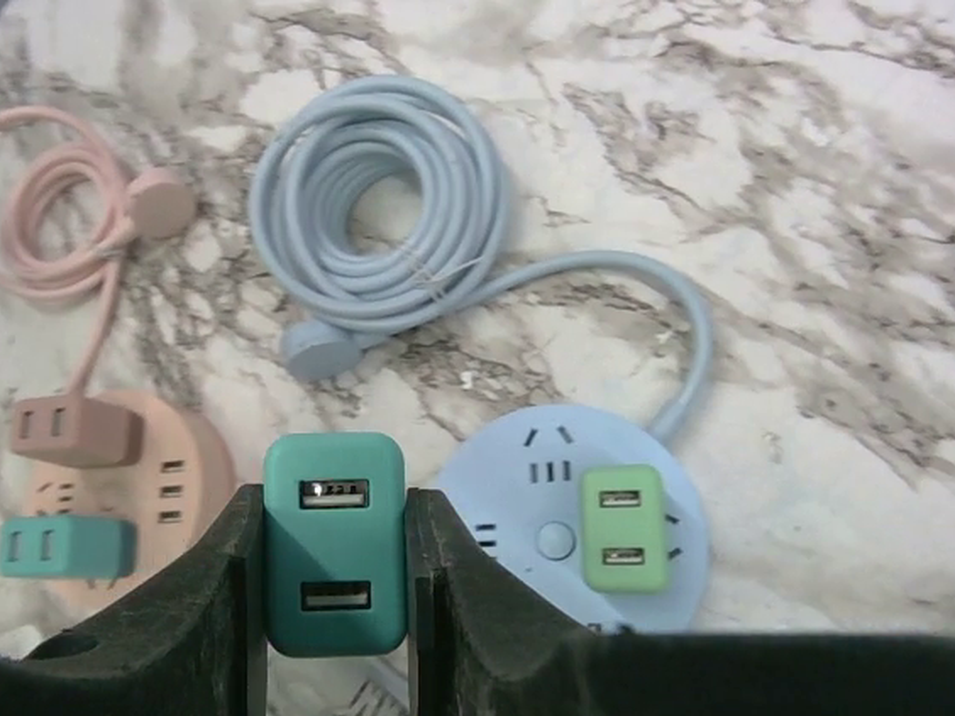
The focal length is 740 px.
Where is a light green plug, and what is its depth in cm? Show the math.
Location: (625, 528)
Edges: (622, 466), (625, 591)
Size in pixels = sqrt((625 - 622)^2 + (591 - 466)^2) = 125 px
Physical size: about 3.9 cm
Depth = focal length * physical size / size in pixels = 740 * 3.9 / 125 = 23.1 cm
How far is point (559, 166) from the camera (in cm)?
34.6
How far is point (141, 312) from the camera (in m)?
0.415
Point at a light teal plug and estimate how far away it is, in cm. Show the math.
Location: (63, 547)
Edges: (65, 577), (66, 513)
Size in pixels = sqrt((66 - 65)^2 + (577 - 513)^2) = 64 px
Physical size: about 2.7 cm
Depth = focal length * physical size / size in pixels = 740 * 2.7 / 64 = 31.2 cm
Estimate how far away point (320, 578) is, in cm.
12.7
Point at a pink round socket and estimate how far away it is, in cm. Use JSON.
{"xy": [173, 457], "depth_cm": 34.9}
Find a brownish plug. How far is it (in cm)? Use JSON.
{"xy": [70, 427], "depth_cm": 31.7}
